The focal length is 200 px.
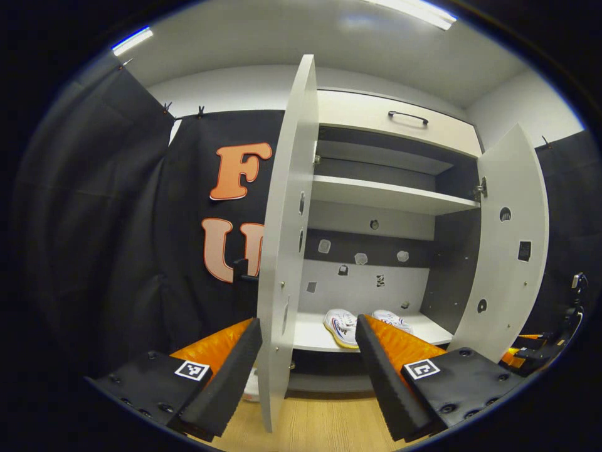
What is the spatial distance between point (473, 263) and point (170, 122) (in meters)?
1.57

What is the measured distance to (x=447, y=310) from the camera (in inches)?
18.39

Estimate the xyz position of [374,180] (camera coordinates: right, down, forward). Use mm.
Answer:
(265, -189, 680)

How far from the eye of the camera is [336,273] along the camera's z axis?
0.69 m

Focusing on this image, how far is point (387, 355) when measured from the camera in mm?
81

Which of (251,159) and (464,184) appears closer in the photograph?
(464,184)

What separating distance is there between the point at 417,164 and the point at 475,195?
0.807 ft

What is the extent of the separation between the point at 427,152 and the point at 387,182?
8.53 inches

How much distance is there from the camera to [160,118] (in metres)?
0.75

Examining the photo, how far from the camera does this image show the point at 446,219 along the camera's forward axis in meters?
0.57

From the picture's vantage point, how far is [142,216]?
733 millimetres

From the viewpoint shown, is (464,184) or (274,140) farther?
(274,140)

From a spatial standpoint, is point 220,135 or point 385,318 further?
point 220,135

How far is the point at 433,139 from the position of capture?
415 millimetres

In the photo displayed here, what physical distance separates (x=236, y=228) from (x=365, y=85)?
1.31m

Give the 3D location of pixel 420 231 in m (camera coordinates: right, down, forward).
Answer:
(0.457, 0.025, 0.671)

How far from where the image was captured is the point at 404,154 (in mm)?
540

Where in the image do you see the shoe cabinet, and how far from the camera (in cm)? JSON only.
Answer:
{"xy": [396, 119], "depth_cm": 42.9}
